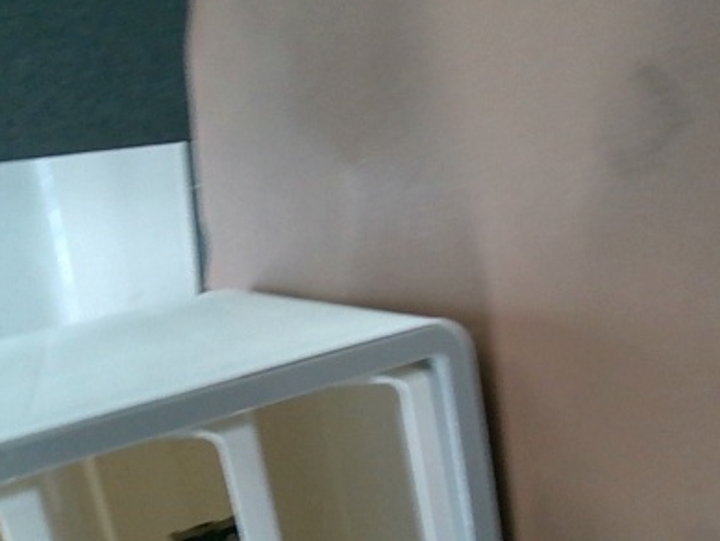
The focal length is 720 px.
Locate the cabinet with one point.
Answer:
(139, 382)

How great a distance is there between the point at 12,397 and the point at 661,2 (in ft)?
0.808

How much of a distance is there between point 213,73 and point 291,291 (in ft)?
0.633

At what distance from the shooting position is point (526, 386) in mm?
242

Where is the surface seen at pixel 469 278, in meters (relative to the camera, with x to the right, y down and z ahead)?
(0.040, 0.004, 0.266)

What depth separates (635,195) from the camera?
7.25 inches

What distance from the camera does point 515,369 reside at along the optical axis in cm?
24.7

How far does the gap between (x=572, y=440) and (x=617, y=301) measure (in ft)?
0.174

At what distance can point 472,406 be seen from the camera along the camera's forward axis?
25.8 centimetres

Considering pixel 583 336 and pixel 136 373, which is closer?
pixel 583 336

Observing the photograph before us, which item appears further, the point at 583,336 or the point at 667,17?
the point at 583,336

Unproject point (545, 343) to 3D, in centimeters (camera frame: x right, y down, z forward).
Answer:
(6.0, 2.4, 22.9)

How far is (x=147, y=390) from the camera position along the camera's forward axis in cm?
22.8

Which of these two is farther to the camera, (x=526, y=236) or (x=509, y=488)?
(x=509, y=488)

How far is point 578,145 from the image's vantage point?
0.661ft

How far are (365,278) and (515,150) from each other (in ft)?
0.469

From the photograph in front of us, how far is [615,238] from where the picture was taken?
19.3cm

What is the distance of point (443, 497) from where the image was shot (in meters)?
0.261
